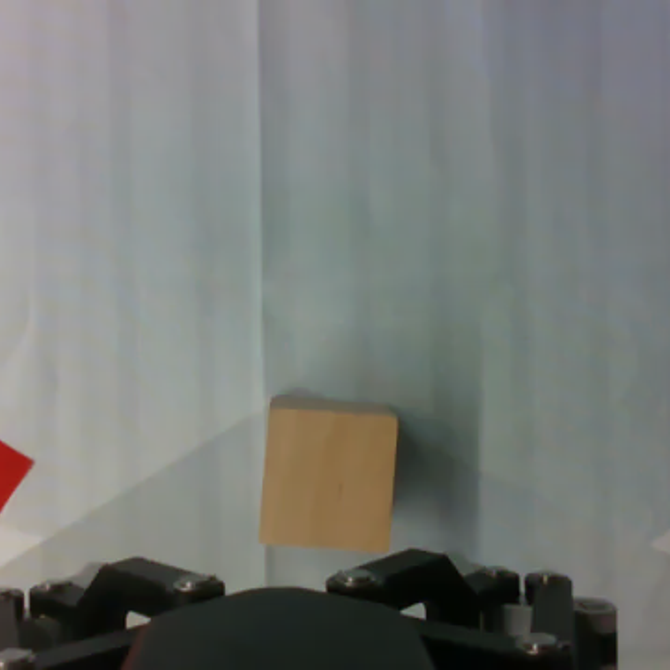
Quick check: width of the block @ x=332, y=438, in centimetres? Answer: 5.6 cm
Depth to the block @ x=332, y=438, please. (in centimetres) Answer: 36.9 cm
